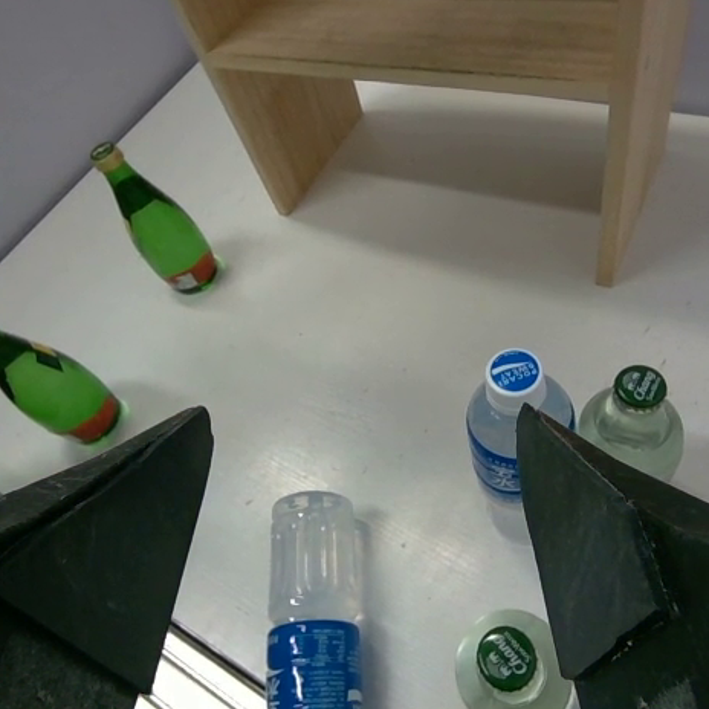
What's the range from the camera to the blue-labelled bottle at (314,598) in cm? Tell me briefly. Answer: The blue-labelled bottle at (314,598) appears at a camera distance of 42.6 cm.
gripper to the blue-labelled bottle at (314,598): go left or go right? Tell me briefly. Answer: The blue-labelled bottle at (314,598) is positioned to the gripper's left.
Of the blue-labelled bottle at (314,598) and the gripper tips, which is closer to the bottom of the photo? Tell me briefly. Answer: The blue-labelled bottle at (314,598) is closer to the bottom edge than the gripper tips.
